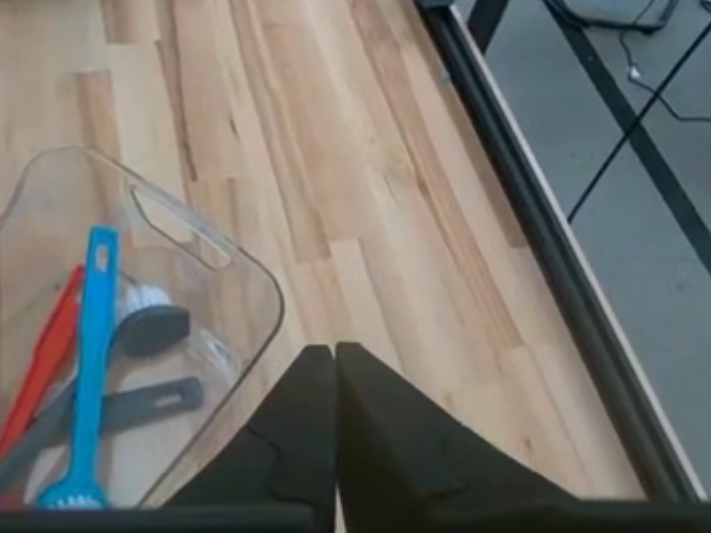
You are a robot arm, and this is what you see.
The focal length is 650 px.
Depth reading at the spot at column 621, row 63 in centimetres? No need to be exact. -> 198 centimeters
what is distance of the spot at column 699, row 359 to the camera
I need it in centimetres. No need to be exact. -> 152 centimeters
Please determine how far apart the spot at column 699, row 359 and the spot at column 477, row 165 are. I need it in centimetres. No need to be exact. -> 120 centimeters
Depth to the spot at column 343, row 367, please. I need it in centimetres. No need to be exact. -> 9 centimeters
